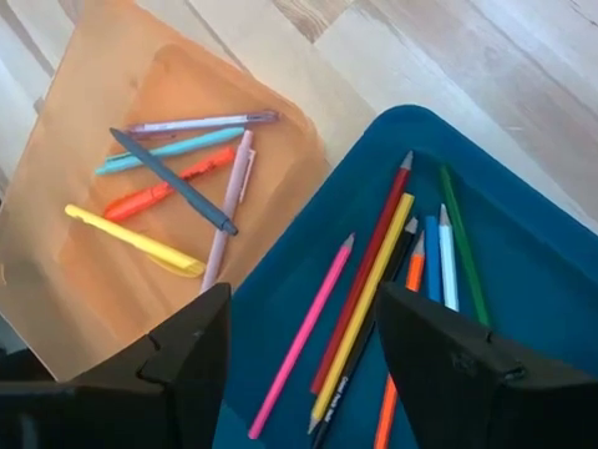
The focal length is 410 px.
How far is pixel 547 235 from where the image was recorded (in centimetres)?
22.9

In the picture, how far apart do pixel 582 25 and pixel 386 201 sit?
136mm

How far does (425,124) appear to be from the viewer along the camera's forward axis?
20.6 centimetres

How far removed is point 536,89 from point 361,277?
146 mm

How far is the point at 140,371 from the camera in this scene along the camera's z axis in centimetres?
5.9

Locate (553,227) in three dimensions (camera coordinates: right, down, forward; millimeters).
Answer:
(123, 2, 206)

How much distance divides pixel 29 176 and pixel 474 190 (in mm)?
328

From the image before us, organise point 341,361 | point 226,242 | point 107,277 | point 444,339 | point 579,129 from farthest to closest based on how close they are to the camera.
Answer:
point 107,277, point 226,242, point 341,361, point 579,129, point 444,339

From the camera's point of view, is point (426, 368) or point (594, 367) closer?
point (426, 368)

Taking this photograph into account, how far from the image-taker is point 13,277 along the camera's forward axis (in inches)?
12.77

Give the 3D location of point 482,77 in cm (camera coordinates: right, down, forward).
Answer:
(10.6, -8.5, 24.5)

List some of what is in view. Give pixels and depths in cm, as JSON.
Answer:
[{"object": "orange tray", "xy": [52, 250], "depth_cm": 36.1}, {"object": "blue tray", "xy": [563, 311], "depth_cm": 23.5}]

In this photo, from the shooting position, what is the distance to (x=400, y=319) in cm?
9.1

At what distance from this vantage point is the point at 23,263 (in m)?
0.339

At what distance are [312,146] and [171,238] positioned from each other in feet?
0.445

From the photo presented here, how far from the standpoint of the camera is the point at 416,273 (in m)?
0.251

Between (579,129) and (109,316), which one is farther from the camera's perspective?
(109,316)

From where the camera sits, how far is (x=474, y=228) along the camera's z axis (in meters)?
0.247
